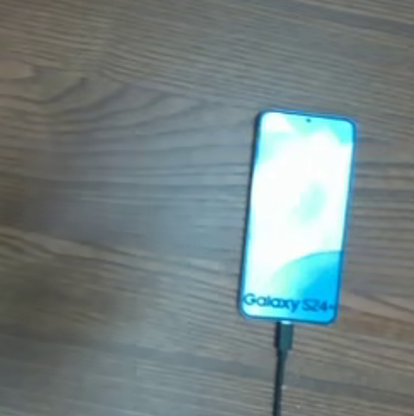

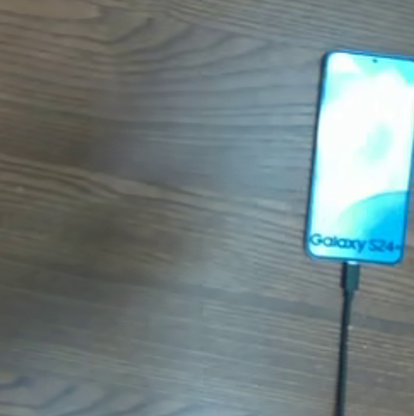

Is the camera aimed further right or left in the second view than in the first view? left
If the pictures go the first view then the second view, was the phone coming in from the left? yes
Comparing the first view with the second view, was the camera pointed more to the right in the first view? yes
